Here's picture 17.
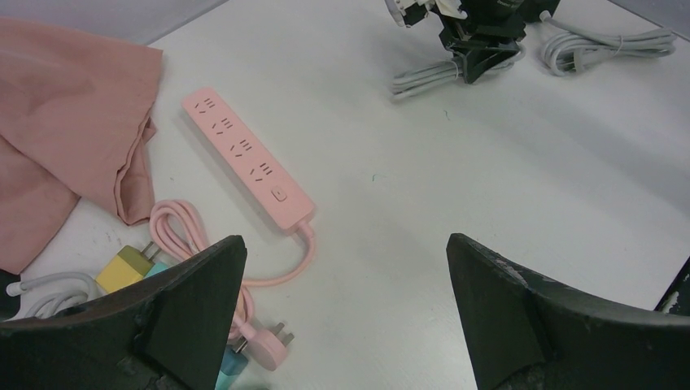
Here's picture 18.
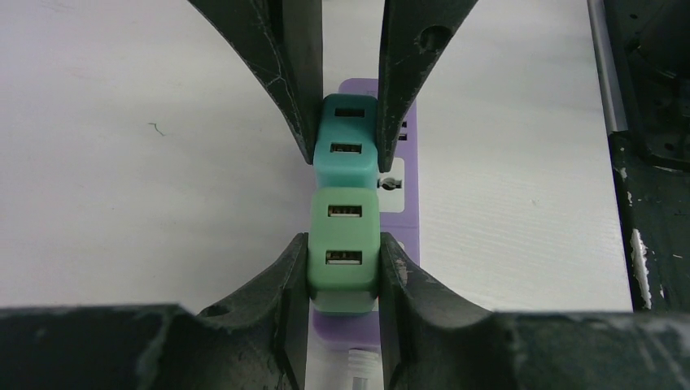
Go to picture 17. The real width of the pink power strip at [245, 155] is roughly 4 centimeters.
